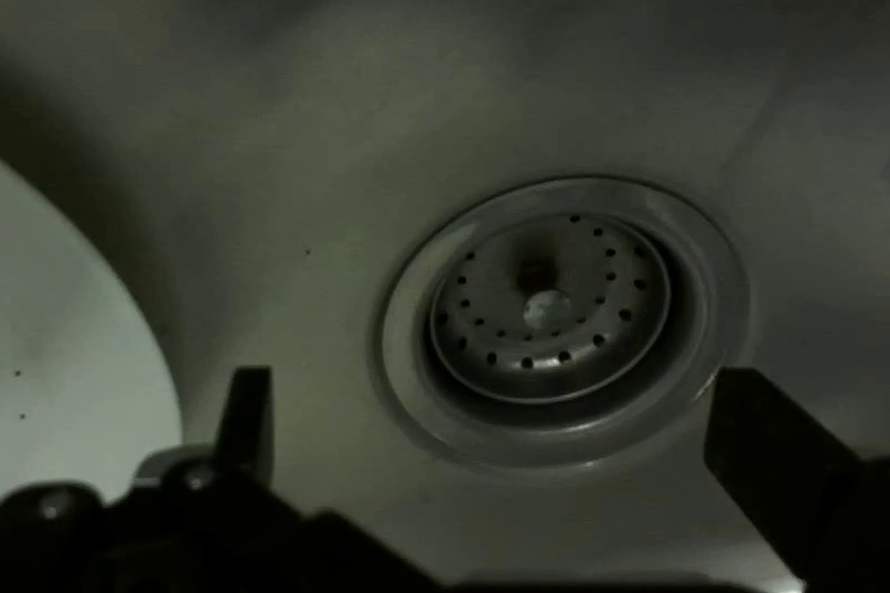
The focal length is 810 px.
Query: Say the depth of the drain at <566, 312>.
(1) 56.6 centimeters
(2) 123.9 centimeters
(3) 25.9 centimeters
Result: (3)
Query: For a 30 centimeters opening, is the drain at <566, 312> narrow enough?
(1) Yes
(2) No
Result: (1)
